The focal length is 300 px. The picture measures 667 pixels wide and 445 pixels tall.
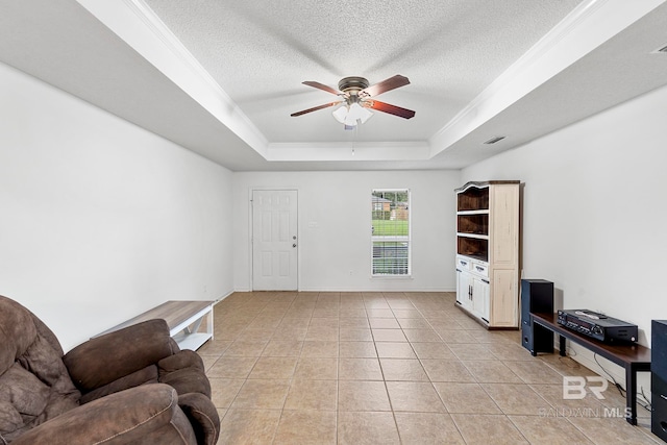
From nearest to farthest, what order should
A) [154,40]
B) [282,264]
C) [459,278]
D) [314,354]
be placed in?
[154,40]
[314,354]
[459,278]
[282,264]

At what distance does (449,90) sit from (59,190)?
10.9ft

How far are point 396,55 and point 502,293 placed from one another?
310 cm

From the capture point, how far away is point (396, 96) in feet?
9.80

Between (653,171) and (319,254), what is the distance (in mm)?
4586

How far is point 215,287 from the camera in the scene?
493 cm

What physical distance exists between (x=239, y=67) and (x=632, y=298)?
11.9 feet

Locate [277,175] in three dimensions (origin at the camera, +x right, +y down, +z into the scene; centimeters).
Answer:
(-108, -91, 580)

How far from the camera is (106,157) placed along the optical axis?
2613 mm

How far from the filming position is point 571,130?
118 inches

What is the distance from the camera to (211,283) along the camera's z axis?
475 cm

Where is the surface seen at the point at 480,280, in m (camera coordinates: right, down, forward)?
(1.97, 0.78, 4.02)

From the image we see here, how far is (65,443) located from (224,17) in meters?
2.17

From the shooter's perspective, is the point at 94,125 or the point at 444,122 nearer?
the point at 94,125

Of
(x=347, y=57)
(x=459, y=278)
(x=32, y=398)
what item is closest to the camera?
(x=32, y=398)

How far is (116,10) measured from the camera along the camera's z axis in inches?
60.6

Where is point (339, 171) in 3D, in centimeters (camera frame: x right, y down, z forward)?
(11, -98, 576)

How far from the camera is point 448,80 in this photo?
2.67 meters

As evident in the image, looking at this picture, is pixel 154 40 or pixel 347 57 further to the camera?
pixel 347 57

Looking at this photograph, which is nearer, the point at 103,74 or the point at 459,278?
the point at 103,74

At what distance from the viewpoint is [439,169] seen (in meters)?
5.69

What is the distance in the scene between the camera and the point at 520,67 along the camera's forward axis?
7.69 feet

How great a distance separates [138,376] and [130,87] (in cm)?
194
